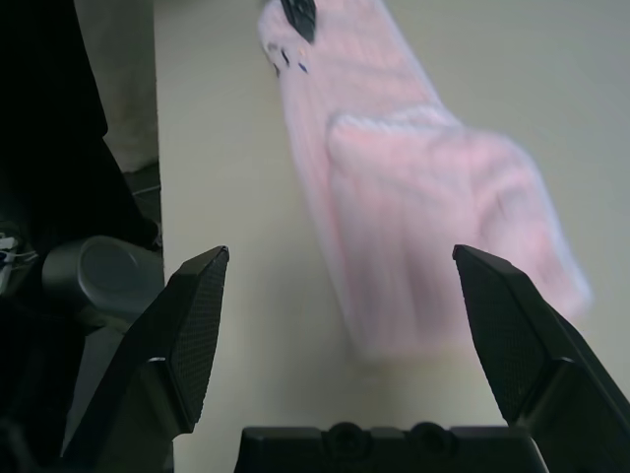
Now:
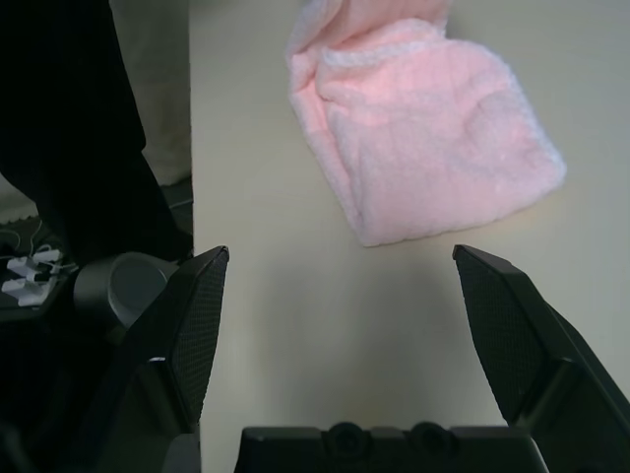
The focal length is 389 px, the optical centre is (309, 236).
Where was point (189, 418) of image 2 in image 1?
on the gripper
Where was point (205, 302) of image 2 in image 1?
on the gripper
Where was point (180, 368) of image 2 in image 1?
on the gripper
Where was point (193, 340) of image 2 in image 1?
on the gripper
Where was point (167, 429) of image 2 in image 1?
on the gripper
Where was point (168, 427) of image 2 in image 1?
on the gripper
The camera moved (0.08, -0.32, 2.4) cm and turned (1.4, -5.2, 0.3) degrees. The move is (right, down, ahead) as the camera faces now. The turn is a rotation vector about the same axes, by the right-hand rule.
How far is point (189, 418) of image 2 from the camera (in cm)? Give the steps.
Same point in image 1: it moves with the camera, so can't triangulate
Depth ≈ 8.7 cm
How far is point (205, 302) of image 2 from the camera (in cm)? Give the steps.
Same point in image 1: it moves with the camera, so can't triangulate
Depth ≈ 10.3 cm
